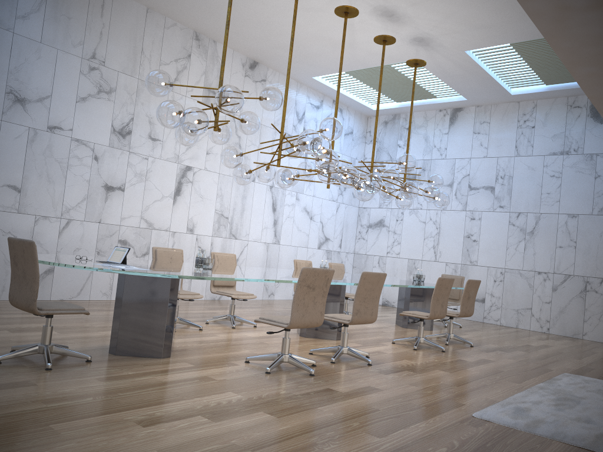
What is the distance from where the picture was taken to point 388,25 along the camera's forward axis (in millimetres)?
8618

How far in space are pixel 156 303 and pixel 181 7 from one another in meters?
5.90

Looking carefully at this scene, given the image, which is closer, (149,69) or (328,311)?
(328,311)

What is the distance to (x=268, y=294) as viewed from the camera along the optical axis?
38.0 ft

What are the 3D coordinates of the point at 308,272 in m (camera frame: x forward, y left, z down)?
(4.77, -0.06, 0.42)

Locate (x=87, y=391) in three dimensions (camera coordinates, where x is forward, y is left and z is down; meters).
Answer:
(3.63, 1.49, 1.15)

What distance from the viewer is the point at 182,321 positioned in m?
6.67

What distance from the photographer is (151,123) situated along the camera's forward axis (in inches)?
357

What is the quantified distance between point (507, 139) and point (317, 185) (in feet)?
14.6

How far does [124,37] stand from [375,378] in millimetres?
6851

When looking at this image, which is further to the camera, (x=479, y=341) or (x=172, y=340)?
(x=479, y=341)

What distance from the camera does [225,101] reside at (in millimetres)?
4959

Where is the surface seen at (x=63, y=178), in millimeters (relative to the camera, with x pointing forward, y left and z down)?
(7948, 3625, -730)

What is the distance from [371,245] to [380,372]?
8567 mm

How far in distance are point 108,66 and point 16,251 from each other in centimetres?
510

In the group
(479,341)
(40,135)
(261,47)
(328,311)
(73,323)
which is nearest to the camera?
(73,323)

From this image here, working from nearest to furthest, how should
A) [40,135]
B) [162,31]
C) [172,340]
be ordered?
[172,340] → [40,135] → [162,31]

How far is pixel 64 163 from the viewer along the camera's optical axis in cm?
795

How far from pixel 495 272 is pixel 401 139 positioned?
13.7 ft

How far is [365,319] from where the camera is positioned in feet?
18.6

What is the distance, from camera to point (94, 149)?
8.30 m

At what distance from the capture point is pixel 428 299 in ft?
30.1

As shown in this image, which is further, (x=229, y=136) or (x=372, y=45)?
(x=372, y=45)
